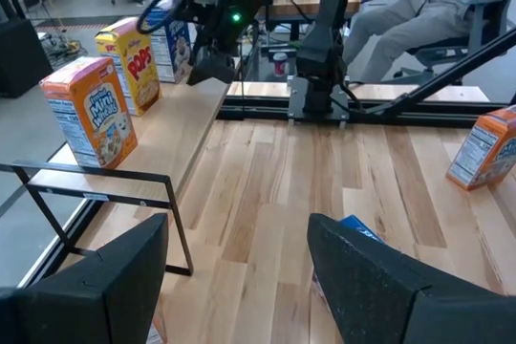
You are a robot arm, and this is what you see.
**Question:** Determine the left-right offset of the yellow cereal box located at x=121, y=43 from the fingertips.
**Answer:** 137 millimeters to the left, approximately.

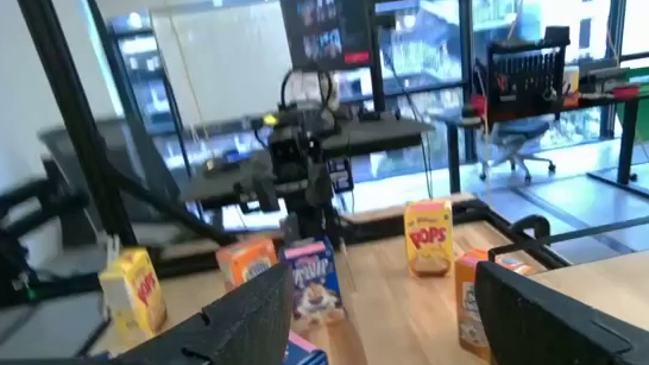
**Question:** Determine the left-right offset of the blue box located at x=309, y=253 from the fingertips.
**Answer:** 69 millimeters to the left, approximately.

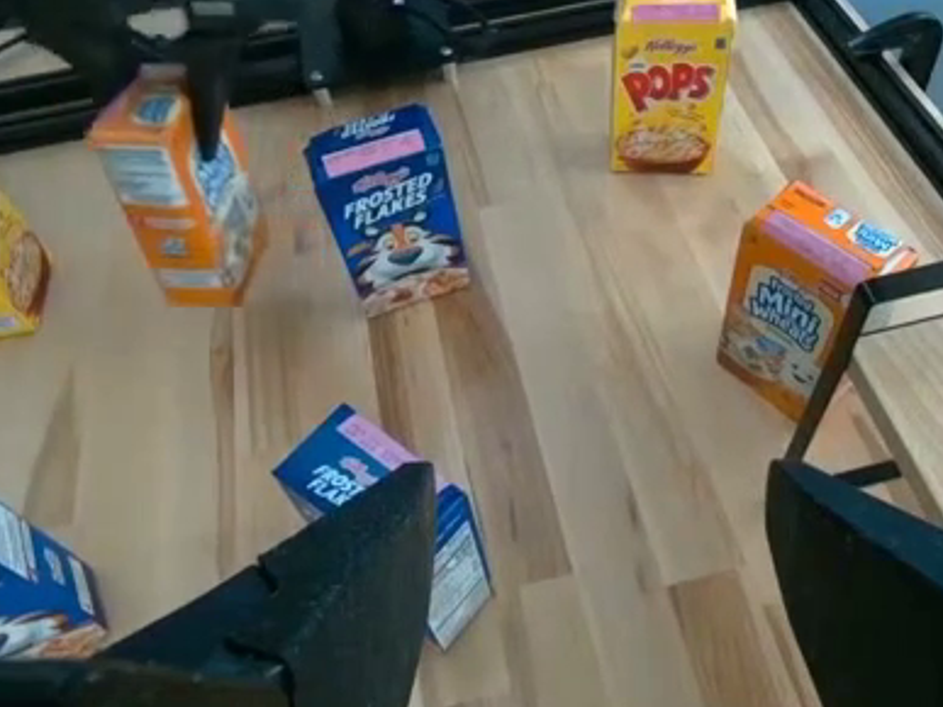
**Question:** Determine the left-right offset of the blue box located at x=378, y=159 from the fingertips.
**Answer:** 97 millimeters to the left, approximately.

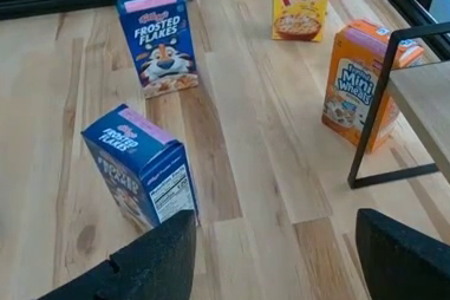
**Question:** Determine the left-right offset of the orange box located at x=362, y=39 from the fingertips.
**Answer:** 98 millimeters to the right, approximately.

